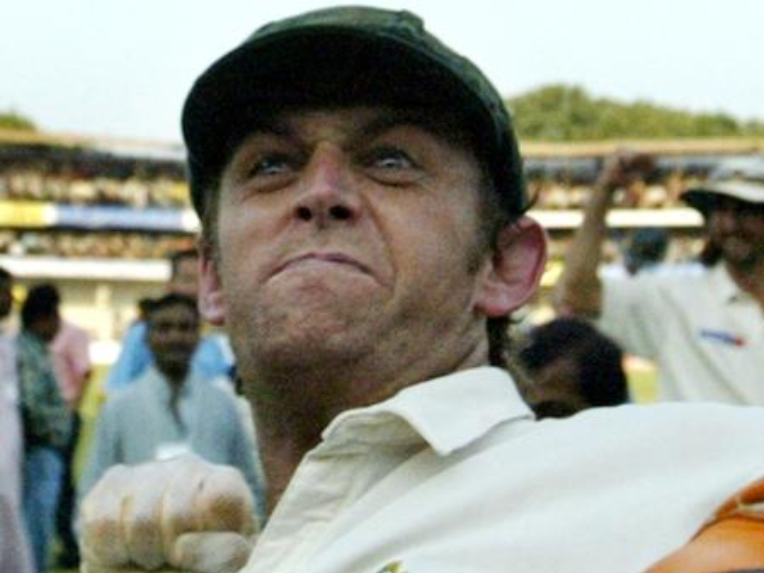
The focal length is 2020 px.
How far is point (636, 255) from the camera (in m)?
10.102
